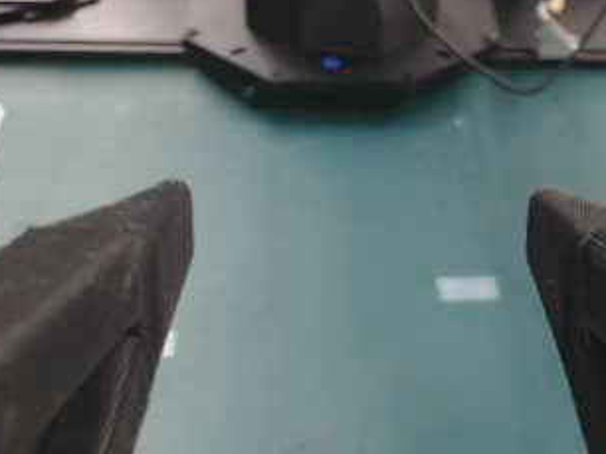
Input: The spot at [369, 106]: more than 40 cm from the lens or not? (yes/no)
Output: Yes
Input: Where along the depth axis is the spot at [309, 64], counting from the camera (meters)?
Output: Approximately 0.772 m
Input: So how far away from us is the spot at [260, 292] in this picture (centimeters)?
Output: Approximately 61.5 cm
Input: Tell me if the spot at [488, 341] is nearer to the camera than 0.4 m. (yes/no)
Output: No
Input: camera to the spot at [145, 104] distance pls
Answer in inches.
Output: Approximately 30.2 in
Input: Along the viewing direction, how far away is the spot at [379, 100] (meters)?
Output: Approximately 0.768 m
